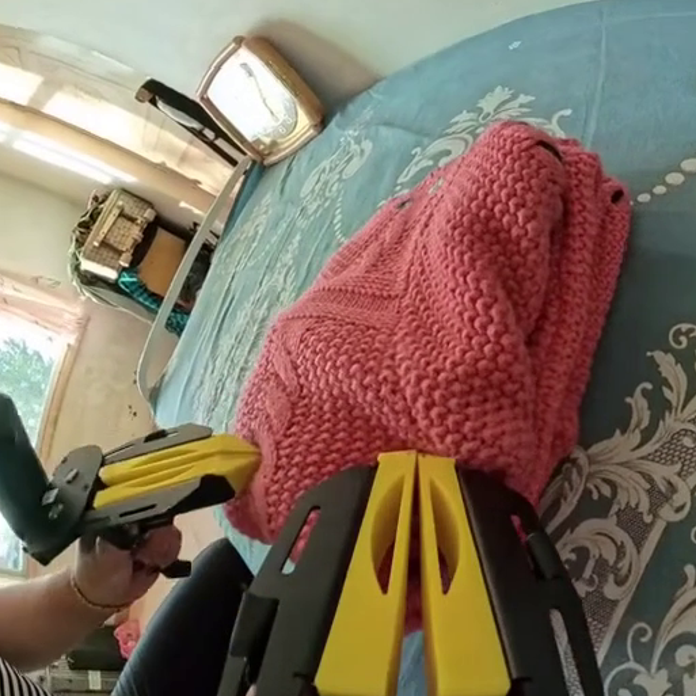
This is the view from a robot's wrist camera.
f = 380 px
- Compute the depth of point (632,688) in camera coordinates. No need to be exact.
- Around 9 centimeters
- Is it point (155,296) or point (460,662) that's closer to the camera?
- Point (460,662)
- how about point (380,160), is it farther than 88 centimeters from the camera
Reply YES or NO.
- NO
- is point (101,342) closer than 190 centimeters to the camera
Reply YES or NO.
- NO
